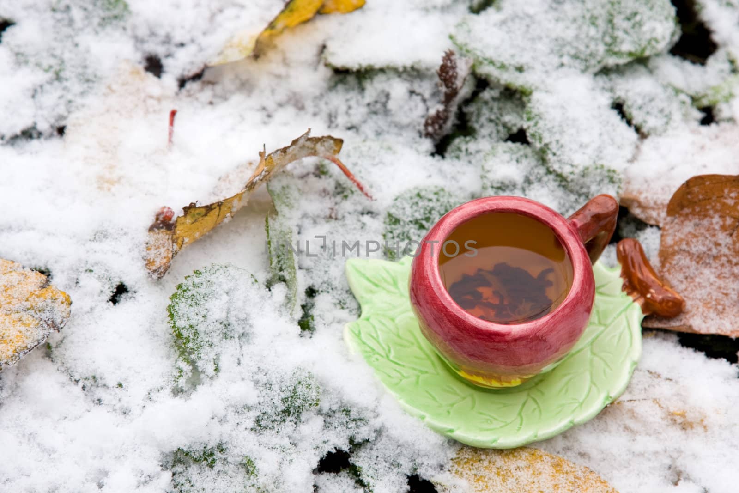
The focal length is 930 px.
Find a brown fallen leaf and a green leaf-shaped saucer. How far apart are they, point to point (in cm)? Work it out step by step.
Brown fallen leaf: at (224, 209), depth ~ 45.3 cm
Green leaf-shaped saucer: at (486, 406), depth ~ 43.7 cm
Offset across the image ~ 15.6 cm
Depth offset = 45.3 - 43.7 = 1.6 cm
Total distance = sqrt(offset across the image**2 + depth offset**2) = sqrt(15.6**2 + 1.6**2) = 15.7 cm
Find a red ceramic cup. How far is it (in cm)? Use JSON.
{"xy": [514, 340], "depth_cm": 39.9}
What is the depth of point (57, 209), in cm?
47.1
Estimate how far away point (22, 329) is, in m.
0.419
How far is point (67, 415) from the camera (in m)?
0.425
